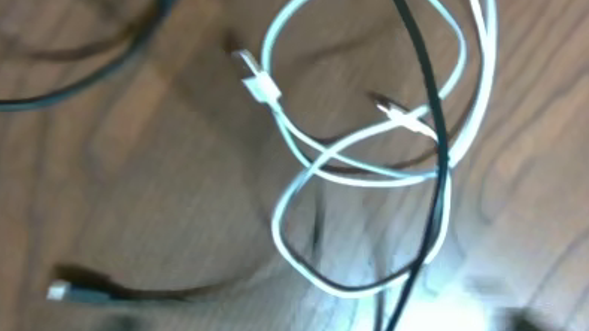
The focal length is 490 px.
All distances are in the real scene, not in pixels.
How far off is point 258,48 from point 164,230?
0.102m

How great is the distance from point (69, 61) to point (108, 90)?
0.84 inches

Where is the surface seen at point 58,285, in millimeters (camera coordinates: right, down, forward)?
(-118, 60, 242)

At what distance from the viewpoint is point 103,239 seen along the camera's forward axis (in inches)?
9.59

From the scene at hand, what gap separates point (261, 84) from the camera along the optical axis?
240 mm

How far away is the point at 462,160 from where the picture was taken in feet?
0.842

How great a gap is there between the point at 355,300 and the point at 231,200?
3.41 inches

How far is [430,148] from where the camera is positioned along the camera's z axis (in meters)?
0.254

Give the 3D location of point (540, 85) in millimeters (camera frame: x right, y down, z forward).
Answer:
(132, -43, 256)

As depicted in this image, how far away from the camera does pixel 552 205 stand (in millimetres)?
265

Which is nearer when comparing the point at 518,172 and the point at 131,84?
the point at 131,84

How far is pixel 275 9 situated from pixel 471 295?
0.613 ft

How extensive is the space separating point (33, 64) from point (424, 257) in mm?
218

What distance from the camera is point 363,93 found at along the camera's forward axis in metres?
0.247

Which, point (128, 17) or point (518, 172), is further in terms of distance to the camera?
point (518, 172)

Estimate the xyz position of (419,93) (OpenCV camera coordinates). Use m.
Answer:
(0.065, -0.037, 0.250)

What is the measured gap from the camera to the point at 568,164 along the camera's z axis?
0.861 feet

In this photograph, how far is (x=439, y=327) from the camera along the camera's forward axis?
26.7cm

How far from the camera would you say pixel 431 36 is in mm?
247

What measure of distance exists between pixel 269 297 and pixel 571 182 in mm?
179
